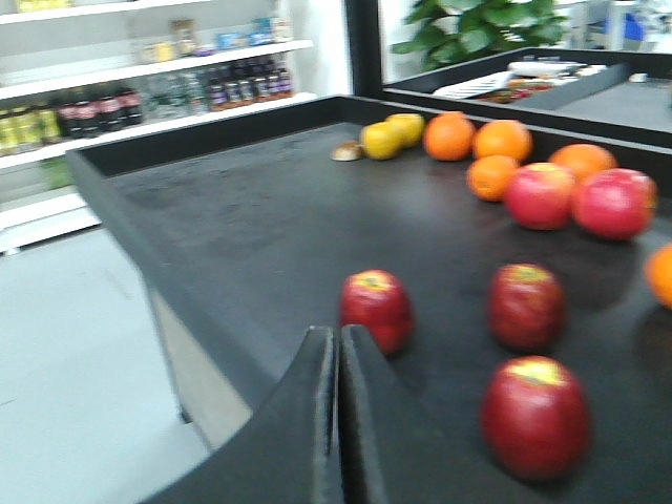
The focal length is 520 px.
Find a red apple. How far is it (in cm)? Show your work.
Pixel: (536, 415)
Opposite edges: (536, 356), (536, 480)
Span in pixels = 480 - 356 = 124 px
True span ≈ 8.5 cm
Depth = focal length * true span / span in pixels = 520 * 8.5 / 124 = 35.6 cm
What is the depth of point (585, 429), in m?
0.363
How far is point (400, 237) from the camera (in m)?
0.770
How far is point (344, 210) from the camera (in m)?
0.882
